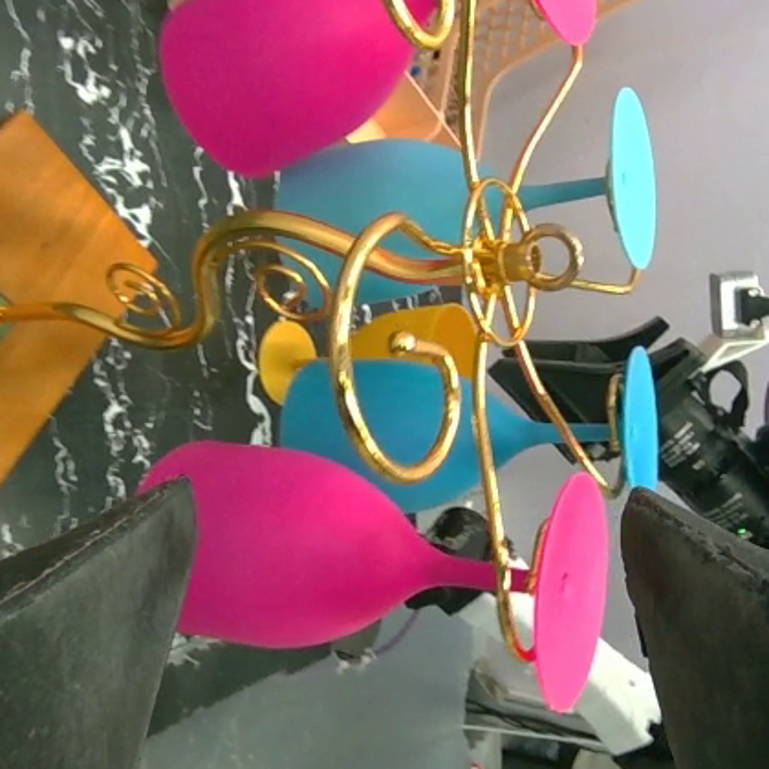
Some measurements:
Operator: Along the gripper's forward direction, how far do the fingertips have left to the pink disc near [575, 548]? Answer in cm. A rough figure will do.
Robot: The pink disc near [575, 548]: 3 cm.
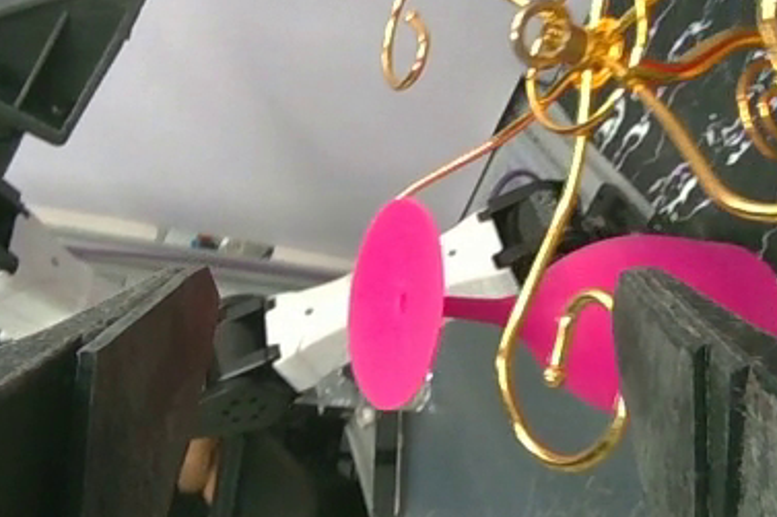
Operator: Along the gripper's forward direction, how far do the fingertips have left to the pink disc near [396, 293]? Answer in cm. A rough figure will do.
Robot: The pink disc near [396, 293]: 8 cm.
